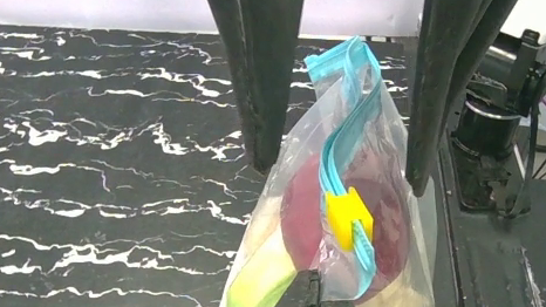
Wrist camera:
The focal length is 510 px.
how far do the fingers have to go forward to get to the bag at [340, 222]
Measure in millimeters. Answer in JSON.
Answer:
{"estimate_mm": 8}
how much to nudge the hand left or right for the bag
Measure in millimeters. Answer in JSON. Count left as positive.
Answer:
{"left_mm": -6}
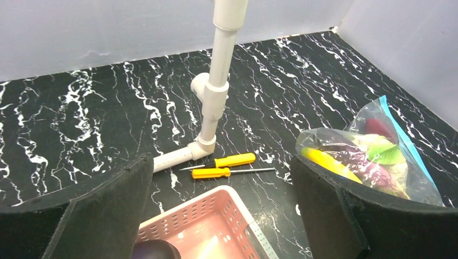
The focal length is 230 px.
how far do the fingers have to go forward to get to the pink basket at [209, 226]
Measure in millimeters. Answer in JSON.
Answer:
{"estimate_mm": 39}
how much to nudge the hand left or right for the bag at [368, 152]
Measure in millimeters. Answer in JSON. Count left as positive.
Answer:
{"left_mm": -234}
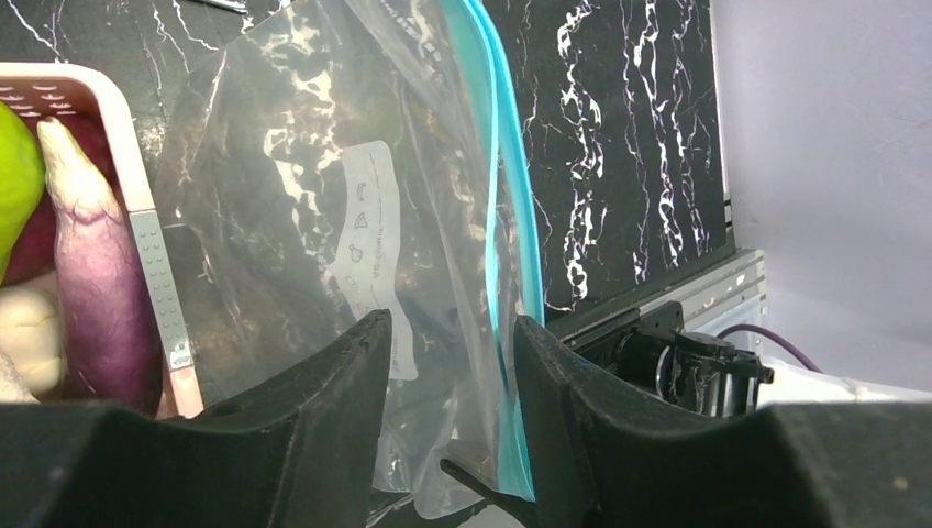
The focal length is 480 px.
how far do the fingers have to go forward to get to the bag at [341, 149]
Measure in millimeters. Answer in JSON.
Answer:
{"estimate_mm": 214}
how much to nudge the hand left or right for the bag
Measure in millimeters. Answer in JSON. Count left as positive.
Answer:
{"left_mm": 85}
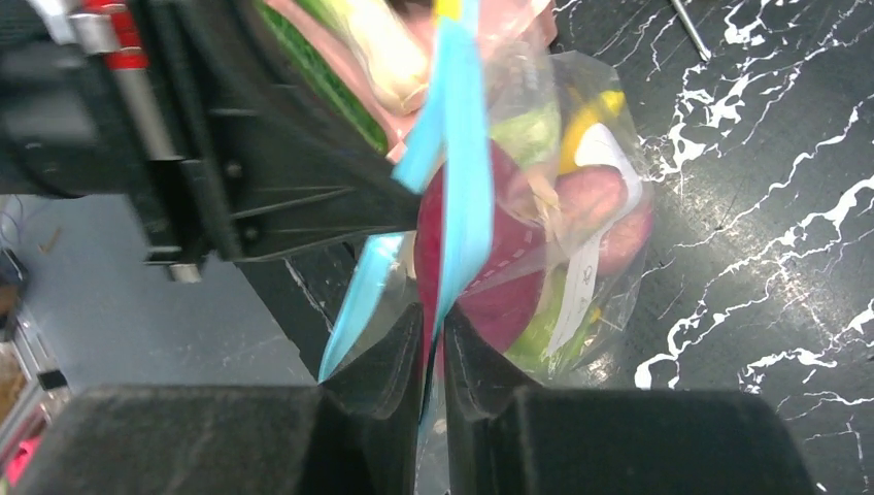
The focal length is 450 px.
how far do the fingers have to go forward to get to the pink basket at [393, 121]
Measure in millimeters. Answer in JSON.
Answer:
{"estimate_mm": 272}
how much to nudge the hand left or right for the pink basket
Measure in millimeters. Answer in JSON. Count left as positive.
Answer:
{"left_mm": 35}
